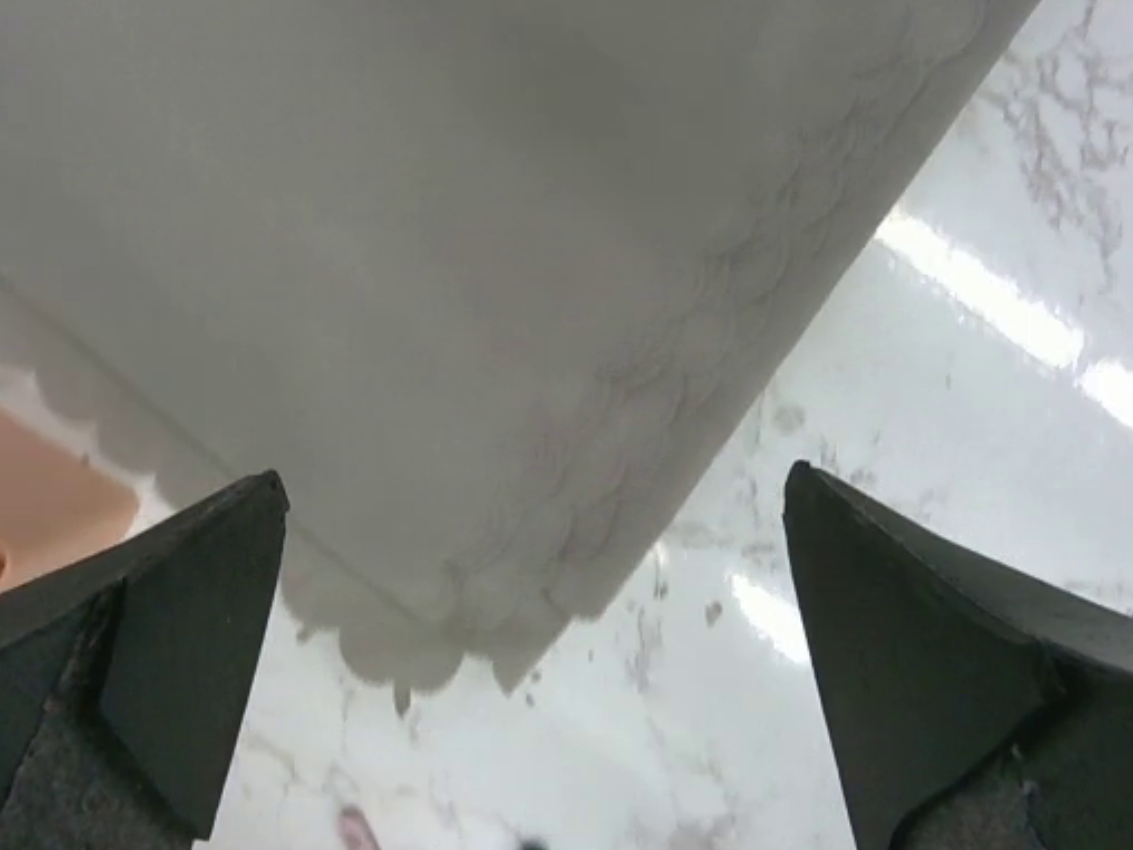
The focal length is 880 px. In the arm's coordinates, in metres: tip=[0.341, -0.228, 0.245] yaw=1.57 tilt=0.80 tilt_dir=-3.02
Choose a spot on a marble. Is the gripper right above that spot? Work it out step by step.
Marble: pixel (1020, 366)
Spot straight below the gripper: (606, 370)
Error right in the picture: about 0.173 m
Error up in the picture: about 0.001 m
Picture right, in the arm's axes = (cos(yaw), sin(yaw)) = (cos(1.57), sin(1.57)) = (0.001, 1.000)
Picture up, in the arm's axes = (-sin(yaw), cos(yaw)) = (-1.000, 0.001)
Move = error right * picture right + error up * picture up = 0.173 * (0.001, 1.000) + 0.001 * (-1.000, 0.001) = (-0.001, 0.173) m
Goal = tip + move = (0.341, -0.228) + (-0.001, 0.173) = (0.340, -0.055) m
Length of the move = sqrt((-0.001)^2 + 0.173^2) = 0.173 m
Lined up (within 0.02 m)? 0.173 >= 0.02, so no
